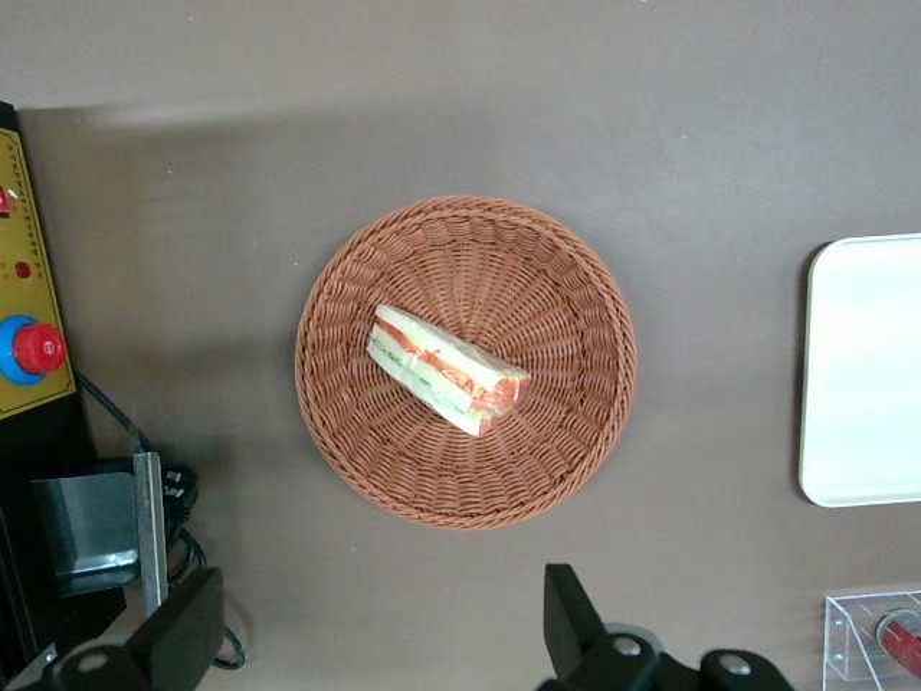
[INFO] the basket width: 29.3 centimeters
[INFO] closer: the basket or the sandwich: the sandwich
